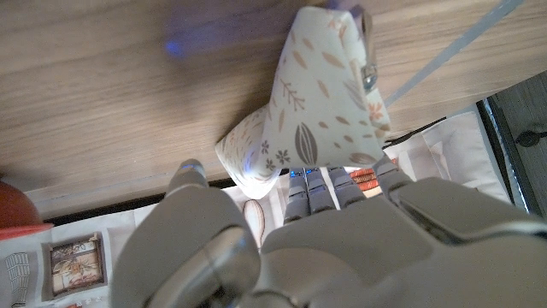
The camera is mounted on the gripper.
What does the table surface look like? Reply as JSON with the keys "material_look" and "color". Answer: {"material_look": "wood grain", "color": "light brown"}
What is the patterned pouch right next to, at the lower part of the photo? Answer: The grey robot hand's fingers.
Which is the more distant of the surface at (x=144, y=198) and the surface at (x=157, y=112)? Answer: The more distant is the surface at (x=144, y=198).
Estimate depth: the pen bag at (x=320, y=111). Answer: Close to 86 mm.
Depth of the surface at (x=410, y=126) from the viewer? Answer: Looks like 403 mm.
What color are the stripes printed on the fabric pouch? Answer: It has leaves and flowers, not stripes.
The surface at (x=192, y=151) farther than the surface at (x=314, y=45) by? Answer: 163 mm farther.
